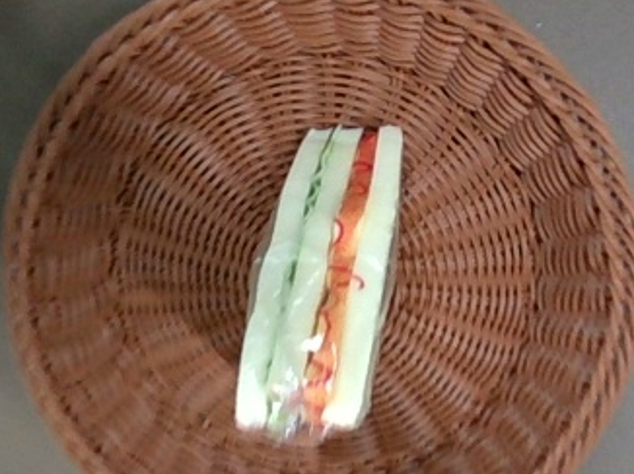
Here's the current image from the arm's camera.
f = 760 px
distance camera the basket at (x=133, y=169)
A: 18.9 cm
B: 9.3 cm
C: 38.4 cm
Answer:
C
From the viewpoint of this shot, is the point at (x=0, y=117) under 19 cm away?
A: Yes
B: No
Answer:
B
How far is the basket at (x=133, y=169) from the point at (x=0, y=117)?
A: 3.9 cm
B: 8.0 cm
C: 1.9 cm
D: 0.9 cm
Answer:
B
Along the viewing direction, how far away is the point at (x=37, y=319)?
A: 19.9 cm
B: 36.0 cm
C: 65.1 cm
Answer:
B
What distance separates the point at (x=2, y=127) from the camera?
A: 40.1 cm
B: 19.3 cm
Answer:
A
